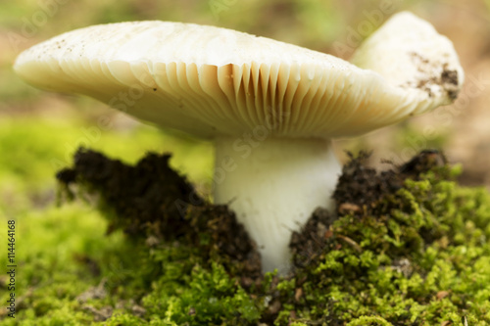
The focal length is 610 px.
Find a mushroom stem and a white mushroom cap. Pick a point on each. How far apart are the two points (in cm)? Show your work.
Mushroom stem: pixel (274, 188), depth ~ 13.4 cm
White mushroom cap: pixel (250, 75), depth ~ 11.0 cm
Difference across the image ~ 2.2 cm
Depth difference = 13.4 - 11.0 = 2.4 cm
Straight-line distance = sqrt(difference across the image**2 + depth difference**2) = sqrt(2.2**2 + 2.4**2) = 3.3 cm
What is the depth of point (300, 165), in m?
0.134
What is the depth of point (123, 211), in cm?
14.4
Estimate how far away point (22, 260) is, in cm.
15.3
